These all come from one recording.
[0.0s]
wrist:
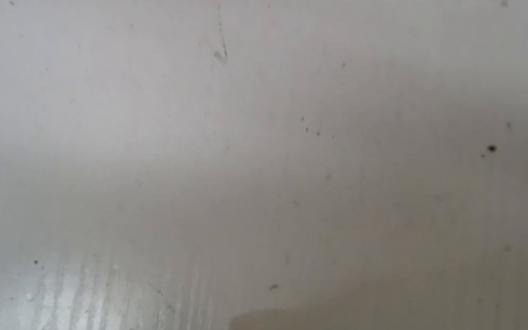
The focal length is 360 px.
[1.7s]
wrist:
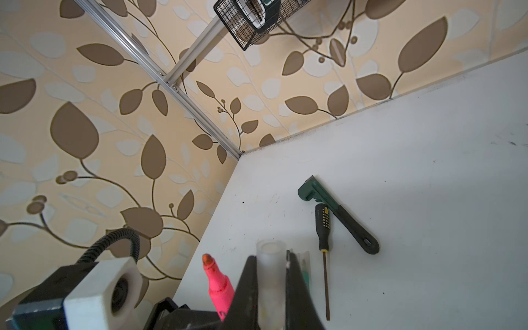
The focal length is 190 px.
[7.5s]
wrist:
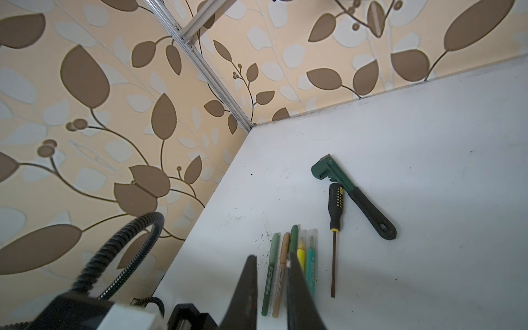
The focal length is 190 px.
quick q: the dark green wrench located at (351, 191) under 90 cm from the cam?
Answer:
yes
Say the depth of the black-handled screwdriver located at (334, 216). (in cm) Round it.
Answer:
35 cm from the camera.
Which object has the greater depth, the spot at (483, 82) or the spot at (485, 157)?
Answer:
The spot at (483, 82) is further.
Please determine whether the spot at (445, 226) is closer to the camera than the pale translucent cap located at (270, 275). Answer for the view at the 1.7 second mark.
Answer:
no
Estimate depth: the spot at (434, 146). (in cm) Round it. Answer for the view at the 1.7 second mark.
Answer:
Its depth is about 36 cm.
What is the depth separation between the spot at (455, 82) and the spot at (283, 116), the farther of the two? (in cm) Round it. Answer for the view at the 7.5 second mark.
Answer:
Approximately 36 cm.
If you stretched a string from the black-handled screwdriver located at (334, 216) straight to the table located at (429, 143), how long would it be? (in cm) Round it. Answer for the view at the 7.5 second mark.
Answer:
Somewhere around 23 cm.
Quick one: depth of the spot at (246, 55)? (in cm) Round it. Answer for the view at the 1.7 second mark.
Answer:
About 57 cm from the camera.
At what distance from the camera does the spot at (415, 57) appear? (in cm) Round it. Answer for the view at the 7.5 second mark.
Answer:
The camera is 46 cm from the spot at (415, 57).
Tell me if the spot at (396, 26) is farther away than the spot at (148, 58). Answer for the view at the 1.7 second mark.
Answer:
no
